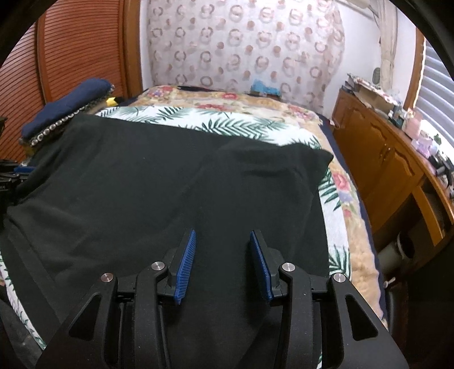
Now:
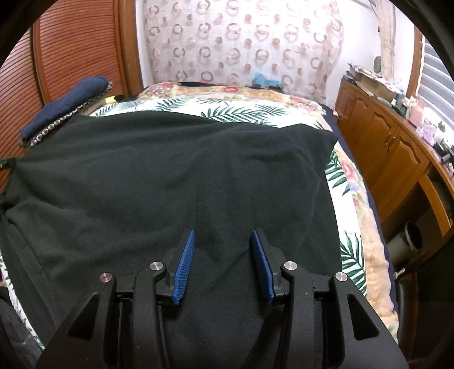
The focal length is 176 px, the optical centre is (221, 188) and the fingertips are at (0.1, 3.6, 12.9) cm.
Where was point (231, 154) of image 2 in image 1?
[231, 168]
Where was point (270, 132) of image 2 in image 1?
[268, 150]
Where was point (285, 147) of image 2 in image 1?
[282, 164]
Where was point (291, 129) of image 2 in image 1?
[288, 147]
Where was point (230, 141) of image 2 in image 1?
[231, 156]
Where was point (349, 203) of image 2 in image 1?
[339, 217]
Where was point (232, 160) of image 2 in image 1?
[231, 174]
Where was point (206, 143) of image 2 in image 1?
[208, 157]
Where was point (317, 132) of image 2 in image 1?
[312, 151]
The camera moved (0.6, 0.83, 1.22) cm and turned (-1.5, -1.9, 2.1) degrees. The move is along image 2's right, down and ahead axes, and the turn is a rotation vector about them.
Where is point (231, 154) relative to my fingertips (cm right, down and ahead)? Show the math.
In image 1: (231, 168)
Lens distortion: small
With the camera's turn undone = (231, 168) rotated by (1.5, 1.9, -2.1) degrees = (236, 163)
Disparity in y = 163 − 154 = 9 px, too small to triangulate
Depth ≈ 16.0 cm
Right of the camera = (x − centre x) × depth / focal length = (231 − 221) × 16.0 / 176 = 0.9 cm
Down from the camera = (y − centre y) × depth / focal length = (154 − 188) × 16.0 / 176 = -3.1 cm
Offset = (right, down, depth) − fingertips = (0.9, -3.1, 16.0) − (0.1, 3.6, 12.9) = (0.8, -6.7, 3.1) cm
If I closed now, would that point be between the fingertips? no
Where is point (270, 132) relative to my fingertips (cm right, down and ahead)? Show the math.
In image 1: (268, 150)
Lens distortion: too large to triangulate
Depth ≈ 17.4 cm
Right of the camera ≈ 5.2 cm
Down from the camera ≈ -5.9 cm
Offset = (right, down, depth) − fingertips = (5.2, -5.9, 17.4) − (0.1, 3.6, 12.9) = (5.1, -9.5, 4.5) cm
If I closed now, would that point be between the fingertips? no
